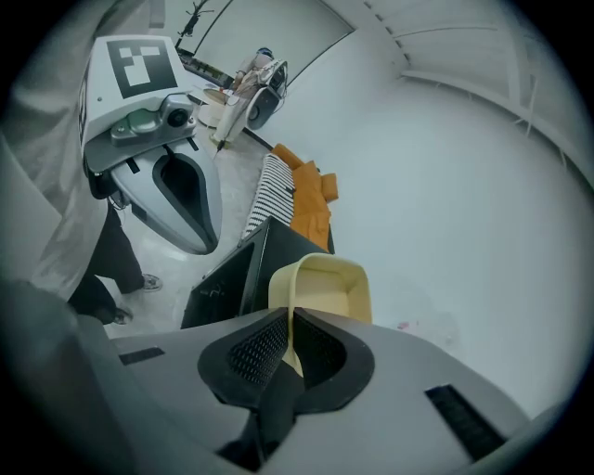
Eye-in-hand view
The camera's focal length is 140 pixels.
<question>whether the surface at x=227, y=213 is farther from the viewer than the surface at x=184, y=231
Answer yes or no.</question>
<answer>yes</answer>
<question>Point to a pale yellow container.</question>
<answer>x=327, y=287</answer>
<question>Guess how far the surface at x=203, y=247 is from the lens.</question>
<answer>11.7 centimetres from the camera.</answer>
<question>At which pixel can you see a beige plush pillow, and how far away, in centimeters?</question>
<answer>I don't see the beige plush pillow anywhere in the frame.</answer>
